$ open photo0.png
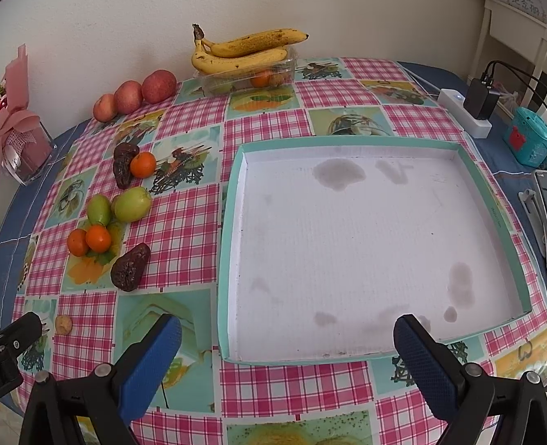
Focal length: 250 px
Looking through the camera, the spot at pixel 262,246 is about twenty-four centimetres away.
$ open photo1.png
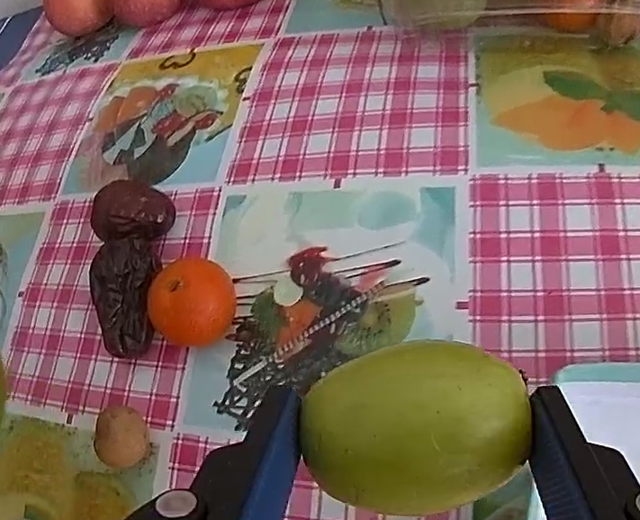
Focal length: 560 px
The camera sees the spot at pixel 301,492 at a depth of twenty centimetres.
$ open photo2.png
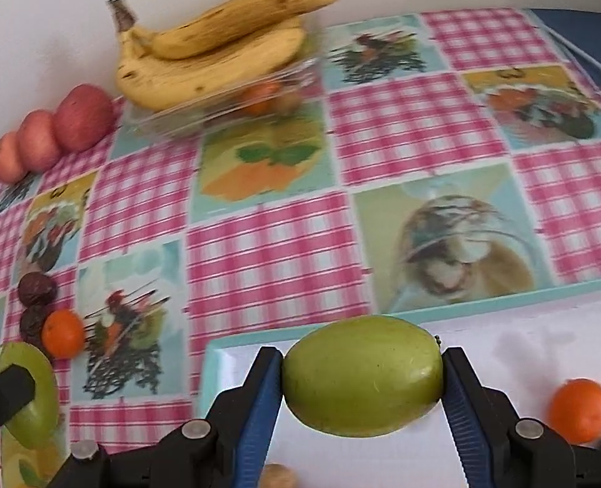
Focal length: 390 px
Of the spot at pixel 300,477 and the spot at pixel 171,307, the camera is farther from the spot at pixel 171,307.
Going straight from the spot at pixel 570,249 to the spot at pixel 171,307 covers twenty-eight centimetres.
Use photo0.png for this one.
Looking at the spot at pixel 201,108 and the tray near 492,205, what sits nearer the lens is the tray near 492,205.
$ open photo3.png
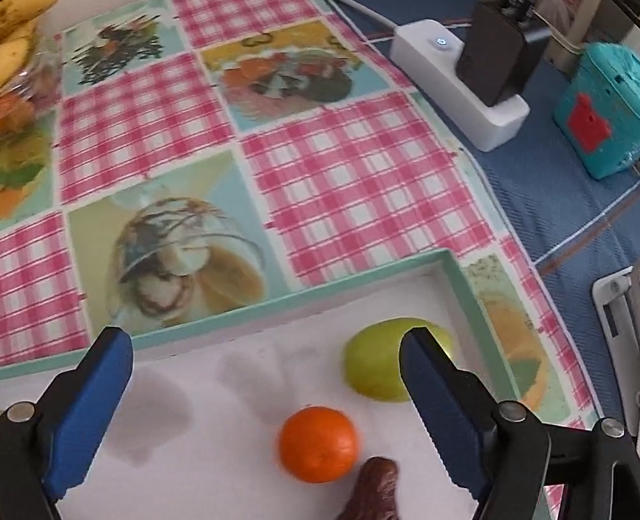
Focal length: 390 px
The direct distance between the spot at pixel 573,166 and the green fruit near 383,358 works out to twenty-three centimetres.
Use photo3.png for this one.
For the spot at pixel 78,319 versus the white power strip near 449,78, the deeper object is the white power strip near 449,78.
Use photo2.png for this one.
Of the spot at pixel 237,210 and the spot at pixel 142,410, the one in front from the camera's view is the spot at pixel 142,410.
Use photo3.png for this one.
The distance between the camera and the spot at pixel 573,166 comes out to twenty-six centimetres.
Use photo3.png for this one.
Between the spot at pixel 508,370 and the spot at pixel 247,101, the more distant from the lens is the spot at pixel 247,101.
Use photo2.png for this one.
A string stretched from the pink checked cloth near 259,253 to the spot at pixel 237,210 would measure four centimetres.
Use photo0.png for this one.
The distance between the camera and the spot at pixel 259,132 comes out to thirty-four centimetres.
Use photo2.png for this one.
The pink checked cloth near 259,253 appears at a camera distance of twenty-six centimetres.
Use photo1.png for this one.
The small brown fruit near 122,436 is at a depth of twenty-one centimetres.
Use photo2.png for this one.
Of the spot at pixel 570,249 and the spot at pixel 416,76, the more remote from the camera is the spot at pixel 416,76.
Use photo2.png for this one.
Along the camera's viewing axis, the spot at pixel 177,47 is thirty centimetres out.
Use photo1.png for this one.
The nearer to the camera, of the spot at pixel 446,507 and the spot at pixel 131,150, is the spot at pixel 446,507.
